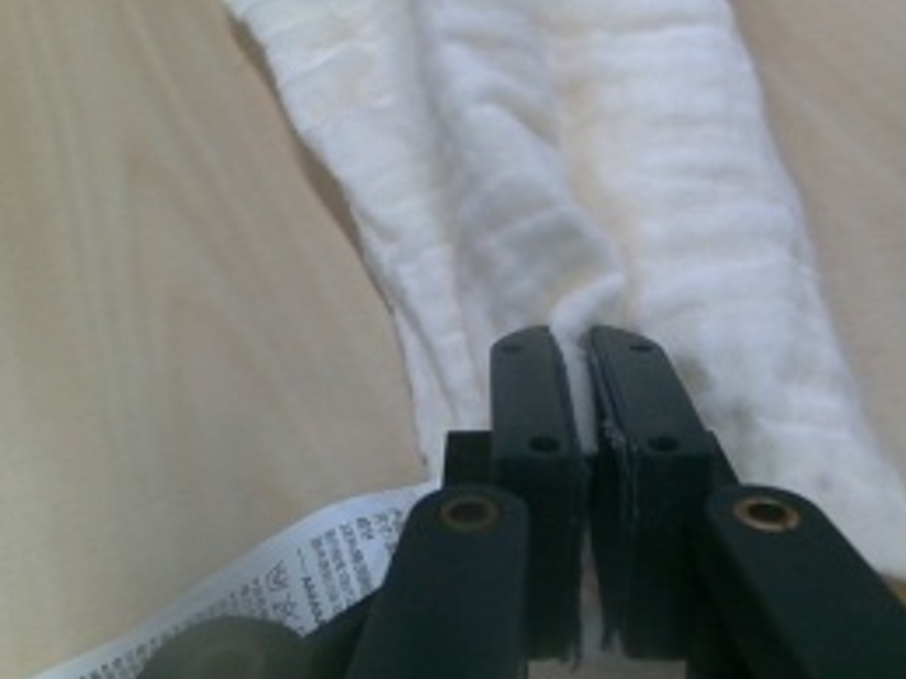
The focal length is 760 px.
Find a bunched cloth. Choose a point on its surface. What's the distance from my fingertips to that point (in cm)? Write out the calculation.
Where the fingertips would meet: at (562, 390), depth ≈ 11.2 cm
Bunched cloth: at (550, 138), depth ≈ 13.3 cm
Ahead = object depth − fingertip depth = 13.3 − 11.2 = 2.1 cm
Right of the fingertips ≈ 0.0 cm
Down from the fingertips ≈ -4.3 cm
Total distance = √(ahead² + right² + down²) = √(2.1² + 0.0² + (-4.3)²) = 4.8 cm
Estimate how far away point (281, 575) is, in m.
0.09
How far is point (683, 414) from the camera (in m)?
0.08
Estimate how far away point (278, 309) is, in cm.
13.8
